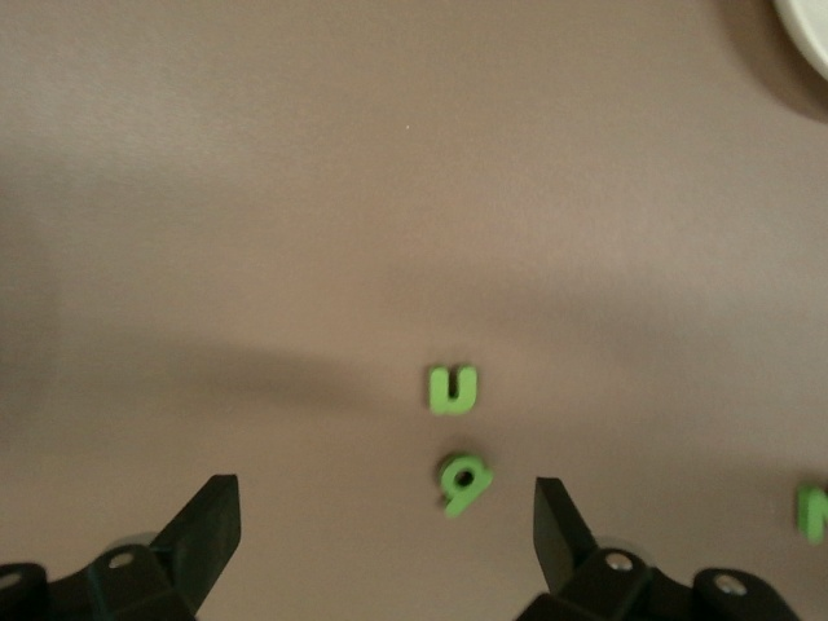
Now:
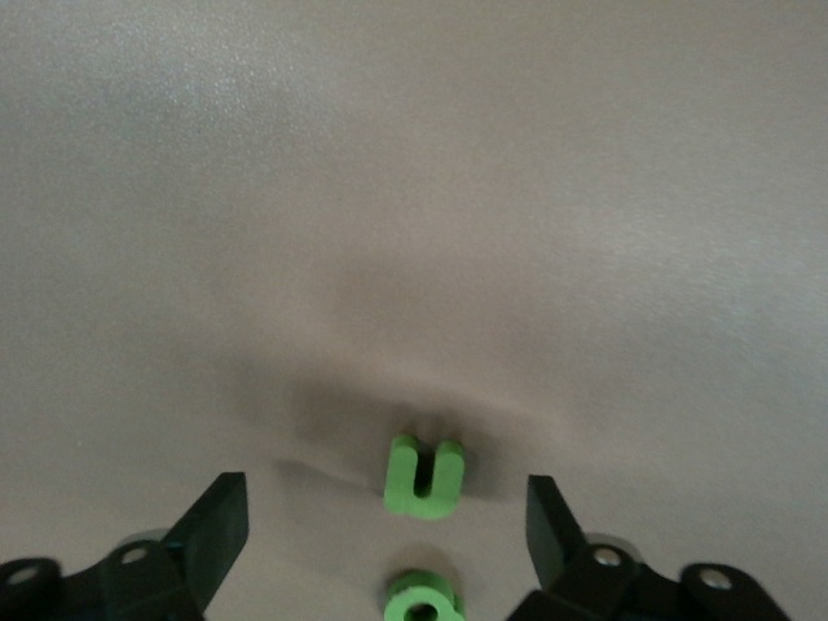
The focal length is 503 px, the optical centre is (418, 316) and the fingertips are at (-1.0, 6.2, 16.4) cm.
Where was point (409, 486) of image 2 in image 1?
[445, 393]
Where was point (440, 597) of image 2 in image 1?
[474, 463]
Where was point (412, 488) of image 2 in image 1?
[447, 394]
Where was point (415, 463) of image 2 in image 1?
[447, 378]
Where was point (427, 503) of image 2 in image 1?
[457, 403]
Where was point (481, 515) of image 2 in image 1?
[491, 409]
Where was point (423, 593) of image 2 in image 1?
[463, 463]
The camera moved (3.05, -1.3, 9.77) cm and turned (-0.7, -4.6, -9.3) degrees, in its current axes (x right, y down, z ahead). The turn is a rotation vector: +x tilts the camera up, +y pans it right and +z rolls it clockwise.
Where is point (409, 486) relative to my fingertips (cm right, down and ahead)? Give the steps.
Match in image 1: (445, 393)
Lens distortion: small
With the camera's turn undone = (445, 393) rotated by (0.7, 4.6, 9.3) degrees = (473, 394)
Parallax in y = 394 - 486 = -92 px
Pixels from centre = 394 - 316 = 78 px
Depth = (focal length * move down - pixels from centre * move ahead) / parallax = (503 * (-1.3) - 78 * 9.77) / (-92) = (-653.9 - 762.06) / (-92) = -1415.96 / (-92) = 15.4 cm
Right of the camera = (x - centre x) * depth / focal length = (409 - 418) * 15.4 / 503 = -0.3 cm
Down from the camera = (y - centre y) * depth / focal length = (486 - 316) * 15.4 / 503 = 5.2 cm
From the fingertips = (right, down, depth) - fingertips = (-0.3, 5.2, 15.4) - (-1.0, 6.2, 16.4) = (0.7, -1.0, -1.0) cm
Between the fingers? maybe
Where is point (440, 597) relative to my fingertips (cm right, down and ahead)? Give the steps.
Match in image 1: (474, 463)
Lens distortion: small
With the camera's turn undone = (474, 463) rotated by (0.7, 4.6, 9.3) degrees = (491, 468)
Parallax in y = 468 - 597 = -129 px
Pixels from centre = 468 - 316 = 152 px
Depth = (focal length * move down - pixels from centre * move ahead) / parallax = (503 * (-1.3) - 152 * 9.77) / (-129) = (-653.9 - 1485.04) / (-129) = -2138.94 / (-129) = 16.6 cm
Right of the camera = (x - centre x) * depth / focal length = (440 - 418) * 16.6 / 503 = 0.7 cm
Down from the camera = (y - centre y) * depth / focal length = (597 - 316) * 16.6 / 503 = 9.3 cm
From the fingertips = (right, down, depth) - fingertips = (0.7, 9.3, 16.6) - (-1.0, 6.2, 16.4) = (1.7, 3.1, 0.2) cm
Between the fingers? no
